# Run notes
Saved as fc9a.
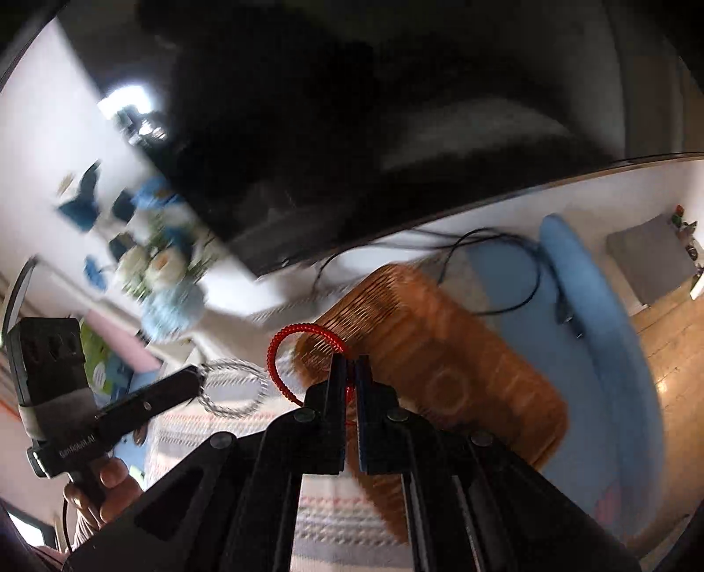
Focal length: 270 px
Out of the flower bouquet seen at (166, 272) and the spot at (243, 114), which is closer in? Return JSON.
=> {"result": "spot at (243, 114)"}
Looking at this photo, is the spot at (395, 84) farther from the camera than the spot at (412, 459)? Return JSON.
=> {"result": true}
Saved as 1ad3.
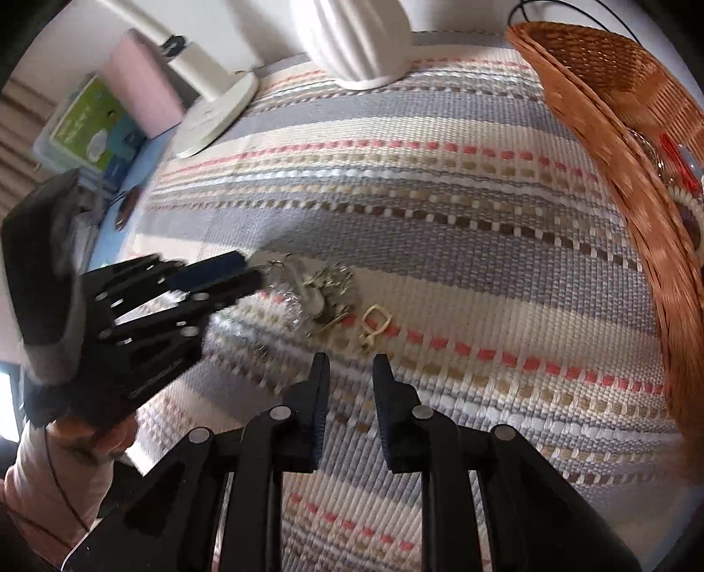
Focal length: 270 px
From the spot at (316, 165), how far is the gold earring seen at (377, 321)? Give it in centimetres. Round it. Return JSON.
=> {"result_cm": 13}
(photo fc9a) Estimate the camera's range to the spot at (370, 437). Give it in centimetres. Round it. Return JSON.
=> {"result_cm": 9}
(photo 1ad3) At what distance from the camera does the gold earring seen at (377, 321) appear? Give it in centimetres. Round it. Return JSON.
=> {"result_cm": 15}
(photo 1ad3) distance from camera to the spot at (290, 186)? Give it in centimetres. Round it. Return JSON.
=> {"result_cm": 20}
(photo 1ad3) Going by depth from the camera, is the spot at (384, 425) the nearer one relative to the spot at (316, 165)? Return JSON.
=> {"result": true}
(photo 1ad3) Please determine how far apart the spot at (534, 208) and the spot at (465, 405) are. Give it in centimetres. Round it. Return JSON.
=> {"result_cm": 12}
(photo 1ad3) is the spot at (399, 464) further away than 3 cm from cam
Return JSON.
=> {"result": true}
